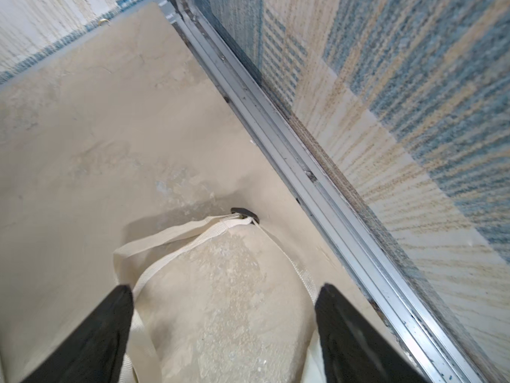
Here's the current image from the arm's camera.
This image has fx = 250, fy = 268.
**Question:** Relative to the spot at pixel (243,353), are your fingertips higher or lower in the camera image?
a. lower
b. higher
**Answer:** b.

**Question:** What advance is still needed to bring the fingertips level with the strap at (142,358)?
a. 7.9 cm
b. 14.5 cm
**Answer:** a.

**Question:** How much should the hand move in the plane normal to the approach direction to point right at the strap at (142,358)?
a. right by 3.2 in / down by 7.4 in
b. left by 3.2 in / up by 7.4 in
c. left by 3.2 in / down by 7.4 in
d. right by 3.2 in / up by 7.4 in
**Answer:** c.

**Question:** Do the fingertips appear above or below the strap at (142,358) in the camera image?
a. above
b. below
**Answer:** a.

